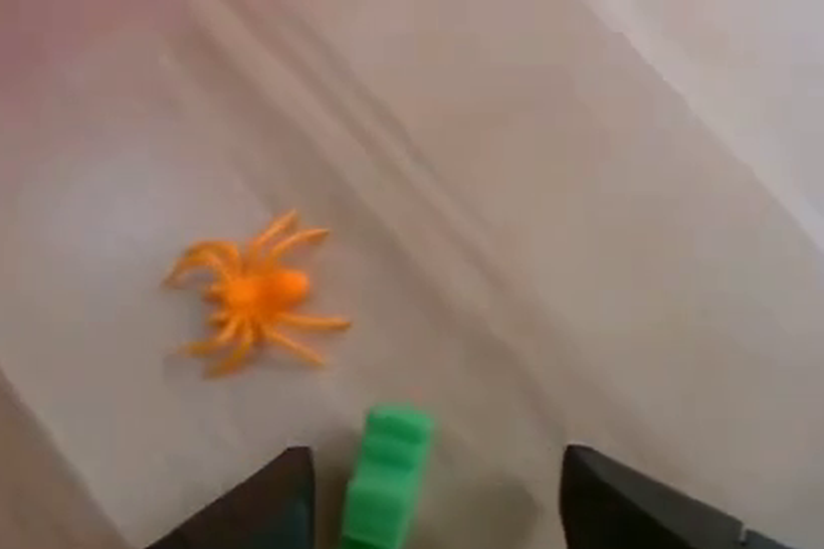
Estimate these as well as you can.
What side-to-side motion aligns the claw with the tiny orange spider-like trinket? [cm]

For the tiny orange spider-like trinket: 3.5 centimeters left.

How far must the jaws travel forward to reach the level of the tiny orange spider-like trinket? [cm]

Looks like 2.1 centimeters.

